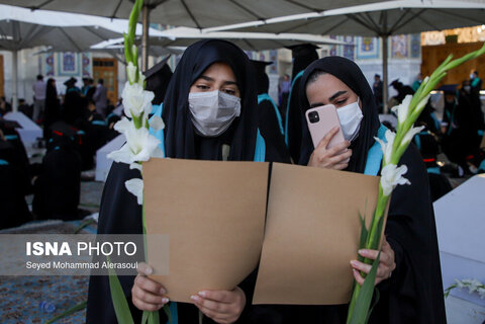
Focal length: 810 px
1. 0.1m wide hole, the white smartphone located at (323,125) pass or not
Yes
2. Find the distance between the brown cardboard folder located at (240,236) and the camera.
I'd say 1.60m.
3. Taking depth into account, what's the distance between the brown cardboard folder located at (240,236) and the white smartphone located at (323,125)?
The distance is about 0.66m.
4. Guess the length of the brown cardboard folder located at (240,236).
0.43m.
